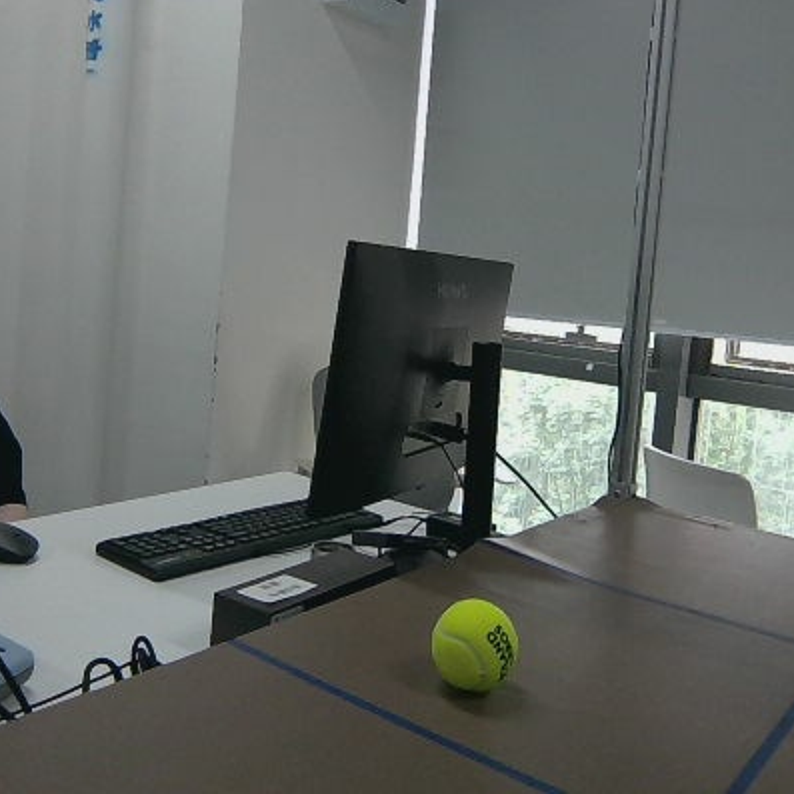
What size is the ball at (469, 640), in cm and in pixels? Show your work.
Actual size ≈ 6.6 cm
Edges: (446, 609), (500, 681)
Size in pixels = √((500 − 446)² + (681 − 609)²) = 90 px
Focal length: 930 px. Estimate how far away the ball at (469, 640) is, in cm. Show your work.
Distance from the camera = focal length × actual size ÷ size in pixels = 930 × 6.6 ÷ 90 = 68.2 cm
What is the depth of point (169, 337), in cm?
248.9
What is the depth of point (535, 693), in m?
0.73
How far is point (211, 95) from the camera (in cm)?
242.6
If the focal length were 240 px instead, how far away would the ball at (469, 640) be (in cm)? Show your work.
Distance from the camera = focal length × actual size ÷ size in pixels = 240 × 6.6 ÷ 90 = 17.6 cm
